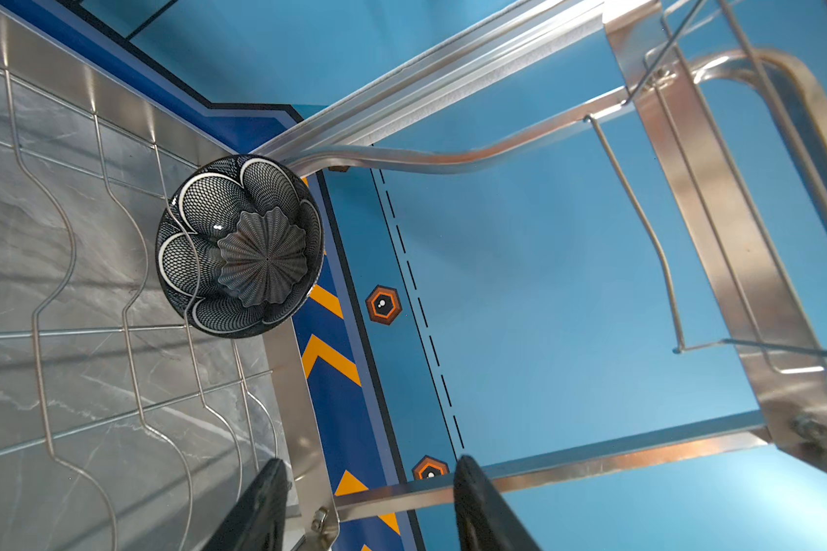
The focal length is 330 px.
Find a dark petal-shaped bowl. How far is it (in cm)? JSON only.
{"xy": [243, 184], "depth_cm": 24.0}
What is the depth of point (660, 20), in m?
0.186
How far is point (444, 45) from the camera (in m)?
0.369
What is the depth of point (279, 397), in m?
0.267
